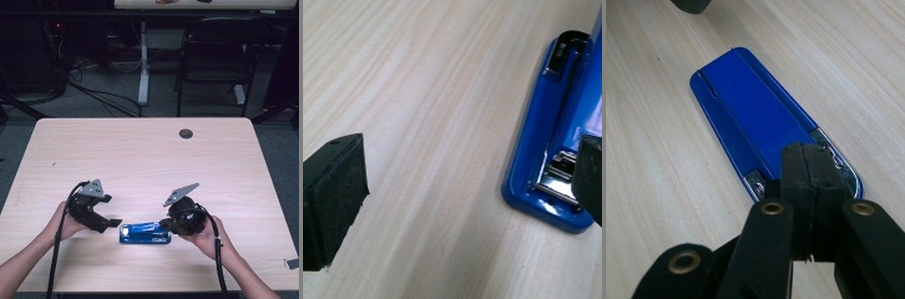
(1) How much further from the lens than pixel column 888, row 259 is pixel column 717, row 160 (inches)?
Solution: Just about 5.0 in.
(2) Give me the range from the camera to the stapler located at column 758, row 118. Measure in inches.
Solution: 6.5 in or so.
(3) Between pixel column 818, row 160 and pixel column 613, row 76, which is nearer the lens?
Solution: Pixel column 818, row 160 is closer.
